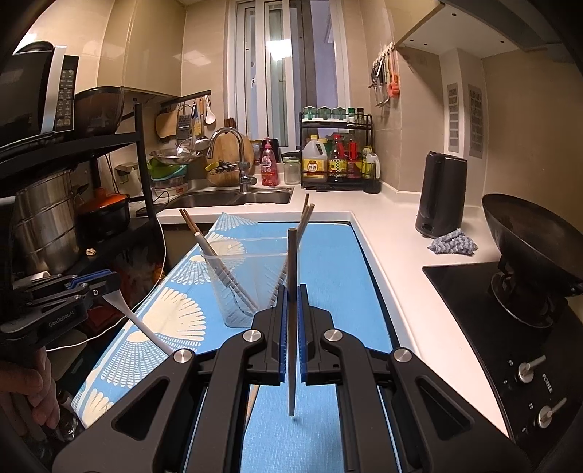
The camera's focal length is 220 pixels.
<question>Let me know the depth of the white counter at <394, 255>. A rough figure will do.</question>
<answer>About 50 centimetres.</answer>
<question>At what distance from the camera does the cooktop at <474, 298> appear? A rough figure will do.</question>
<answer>About 31 centimetres from the camera.</answer>
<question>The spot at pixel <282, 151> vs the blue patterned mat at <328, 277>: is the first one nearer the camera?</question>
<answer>No.</answer>
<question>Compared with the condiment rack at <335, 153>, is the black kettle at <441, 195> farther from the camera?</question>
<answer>No.</answer>
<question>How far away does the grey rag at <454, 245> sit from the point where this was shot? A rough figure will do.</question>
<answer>Roughly 48 centimetres.</answer>
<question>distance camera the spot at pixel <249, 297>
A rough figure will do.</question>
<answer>I'd estimate 36 centimetres.</answer>
